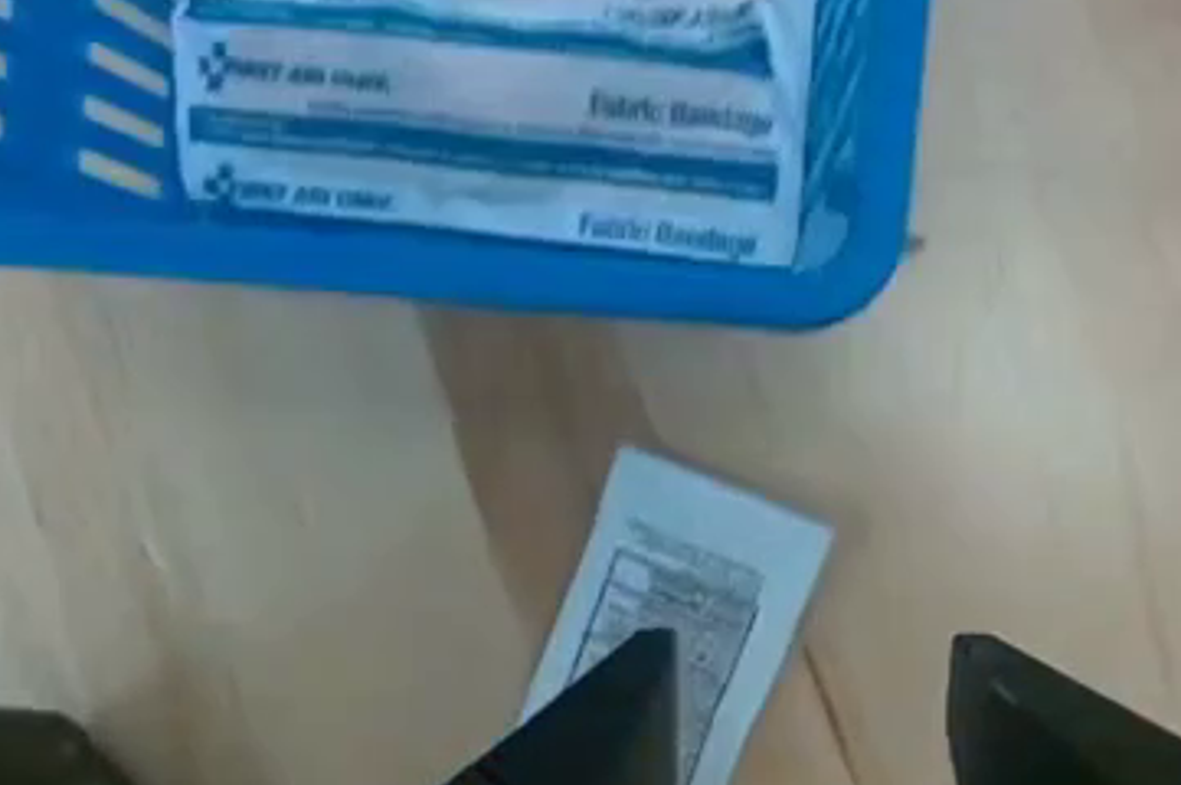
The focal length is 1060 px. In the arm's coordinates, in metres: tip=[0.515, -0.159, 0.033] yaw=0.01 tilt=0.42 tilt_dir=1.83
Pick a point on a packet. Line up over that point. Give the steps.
Packet: at (711, 580)
Going straight down, the gripper lands at: (822, 636)
Offset right in the picture ~ -0.016 m
Offset up in the picture ~ 0.007 m
Picture right, in the arm's axes = (cos(yaw), sin(yaw)) = (cos(0.01), sin(0.01)) = (1.000, 0.010)
Picture up, in the arm's axes = (-sin(yaw), cos(yaw)) = (-0.010, 1.000)
Move = offset right * picture right + offset up * picture up = -0.016 * (1.000, 0.010) + 0.007 * (-0.010, 1.000) = (-0.016, 0.007) m
Target = tip + move = (0.515, -0.159) + (-0.016, 0.007) = (0.499, -0.152) m
Length of the move = sqrt((-0.016)**2 + 0.007**2) = 0.017 m
Already lined up (within 0.02 m)? 0.017 < 0.02, so yes
